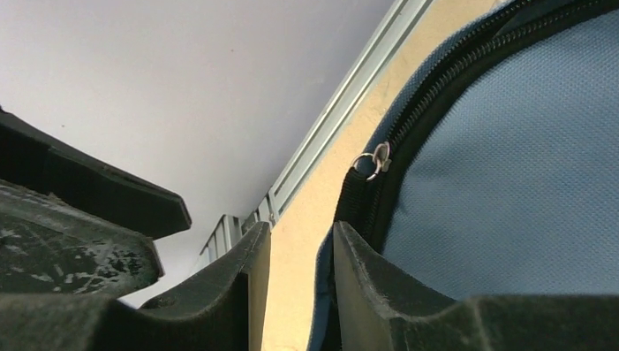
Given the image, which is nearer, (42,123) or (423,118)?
(423,118)

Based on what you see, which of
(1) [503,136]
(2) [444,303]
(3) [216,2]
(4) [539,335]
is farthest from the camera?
(3) [216,2]

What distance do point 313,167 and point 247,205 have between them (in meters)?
0.156

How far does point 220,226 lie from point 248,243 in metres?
0.445

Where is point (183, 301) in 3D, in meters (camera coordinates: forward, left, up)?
(0.071, 0.024, -0.024)

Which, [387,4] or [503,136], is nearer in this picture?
[503,136]

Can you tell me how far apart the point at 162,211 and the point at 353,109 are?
265 millimetres

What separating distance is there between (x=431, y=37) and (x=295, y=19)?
14.5cm

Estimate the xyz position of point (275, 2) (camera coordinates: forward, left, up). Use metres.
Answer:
(0.353, 0.031, 0.157)

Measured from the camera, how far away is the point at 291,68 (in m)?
0.401

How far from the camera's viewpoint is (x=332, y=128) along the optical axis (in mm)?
398

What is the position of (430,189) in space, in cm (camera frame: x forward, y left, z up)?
(15.3, -4.8, -0.6)

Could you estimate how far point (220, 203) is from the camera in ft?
1.700

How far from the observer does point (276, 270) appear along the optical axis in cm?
38.4

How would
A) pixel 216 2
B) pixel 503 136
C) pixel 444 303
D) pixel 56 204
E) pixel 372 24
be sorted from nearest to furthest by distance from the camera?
pixel 444 303 < pixel 56 204 < pixel 503 136 < pixel 216 2 < pixel 372 24

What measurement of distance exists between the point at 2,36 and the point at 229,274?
0.359 metres

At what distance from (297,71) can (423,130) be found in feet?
0.905

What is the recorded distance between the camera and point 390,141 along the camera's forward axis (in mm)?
155

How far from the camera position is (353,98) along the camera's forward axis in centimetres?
37.9

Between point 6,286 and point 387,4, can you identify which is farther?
point 387,4

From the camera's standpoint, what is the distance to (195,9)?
1.122 feet

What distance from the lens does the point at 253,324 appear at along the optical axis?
102 millimetres

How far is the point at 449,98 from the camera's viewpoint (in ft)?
0.472
